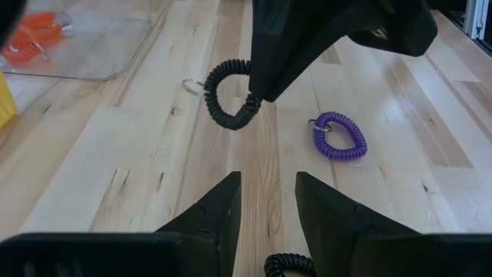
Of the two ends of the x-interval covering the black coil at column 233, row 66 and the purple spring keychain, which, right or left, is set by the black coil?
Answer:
left
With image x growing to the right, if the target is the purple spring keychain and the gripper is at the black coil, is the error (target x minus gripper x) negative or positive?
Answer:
positive
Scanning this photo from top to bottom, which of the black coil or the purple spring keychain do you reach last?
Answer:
the purple spring keychain
